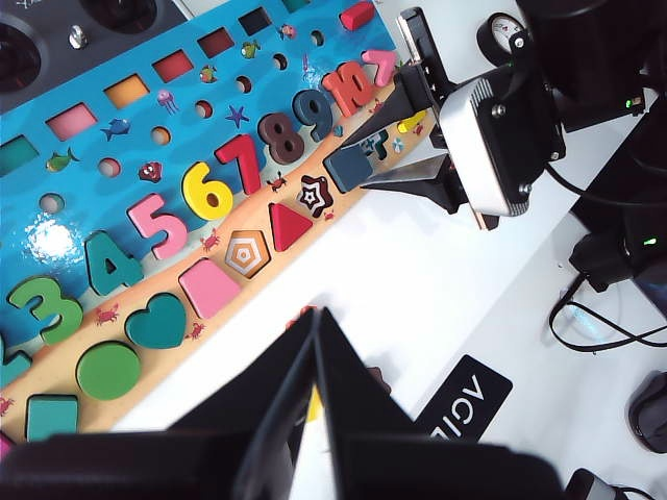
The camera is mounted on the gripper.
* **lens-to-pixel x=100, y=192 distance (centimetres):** 27.0
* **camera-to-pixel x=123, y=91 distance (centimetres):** 28.3
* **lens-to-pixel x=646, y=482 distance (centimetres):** 48.2
